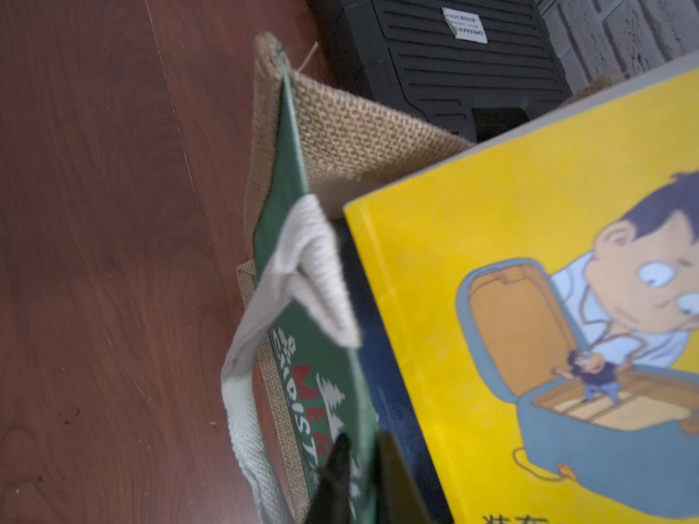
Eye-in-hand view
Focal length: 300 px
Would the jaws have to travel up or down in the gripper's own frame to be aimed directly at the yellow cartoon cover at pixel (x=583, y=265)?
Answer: Up
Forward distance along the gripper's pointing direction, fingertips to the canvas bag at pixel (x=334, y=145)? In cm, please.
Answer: 4.4 cm
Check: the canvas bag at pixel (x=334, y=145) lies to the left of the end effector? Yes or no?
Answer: Yes
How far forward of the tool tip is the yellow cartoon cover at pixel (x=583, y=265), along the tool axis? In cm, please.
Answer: 2.4 cm
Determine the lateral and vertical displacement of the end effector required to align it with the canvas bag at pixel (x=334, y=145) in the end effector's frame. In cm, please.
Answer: Left by 1.1 cm, up by 7.7 cm
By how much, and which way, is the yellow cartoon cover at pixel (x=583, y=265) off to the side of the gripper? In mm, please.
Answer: Right by 69 mm
